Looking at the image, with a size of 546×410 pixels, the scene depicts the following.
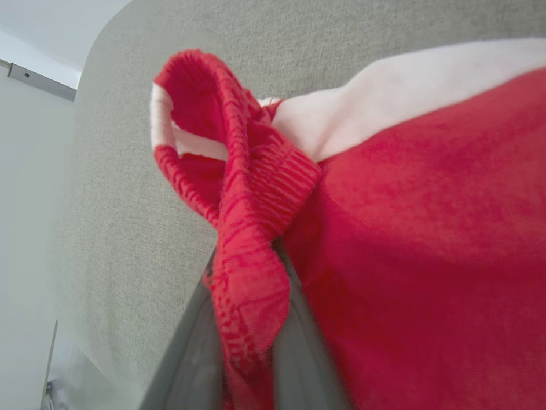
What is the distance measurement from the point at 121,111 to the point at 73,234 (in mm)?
190

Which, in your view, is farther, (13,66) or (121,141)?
(13,66)

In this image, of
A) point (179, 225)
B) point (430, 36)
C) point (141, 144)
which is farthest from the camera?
point (141, 144)

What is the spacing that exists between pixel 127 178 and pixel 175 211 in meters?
0.107

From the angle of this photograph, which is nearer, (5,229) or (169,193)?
(169,193)

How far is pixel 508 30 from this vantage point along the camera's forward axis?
4.21 inches

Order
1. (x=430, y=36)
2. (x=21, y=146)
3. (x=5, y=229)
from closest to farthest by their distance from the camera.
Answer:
(x=430, y=36)
(x=5, y=229)
(x=21, y=146)

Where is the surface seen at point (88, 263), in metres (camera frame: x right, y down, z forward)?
(-0.222, 0.070, 0.323)

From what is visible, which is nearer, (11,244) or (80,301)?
(80,301)

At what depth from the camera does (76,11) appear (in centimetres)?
63.0

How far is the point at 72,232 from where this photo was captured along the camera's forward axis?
0.383 m

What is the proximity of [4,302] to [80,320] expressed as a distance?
22.37 inches

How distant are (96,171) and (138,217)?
0.149 m

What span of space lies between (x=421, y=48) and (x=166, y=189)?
19.1 centimetres

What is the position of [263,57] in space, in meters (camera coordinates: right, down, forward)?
(-0.006, -0.093, 0.184)

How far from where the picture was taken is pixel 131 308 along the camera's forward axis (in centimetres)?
24.1

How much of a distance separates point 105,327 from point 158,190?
16.3 centimetres

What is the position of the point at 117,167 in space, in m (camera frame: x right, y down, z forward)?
(-0.173, -0.042, 0.308)

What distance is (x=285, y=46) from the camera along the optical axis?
0.174 m

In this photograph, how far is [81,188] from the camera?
0.384 m

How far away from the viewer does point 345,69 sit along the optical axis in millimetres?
145

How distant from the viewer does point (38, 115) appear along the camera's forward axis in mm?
943

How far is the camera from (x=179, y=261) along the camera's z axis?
0.203 m
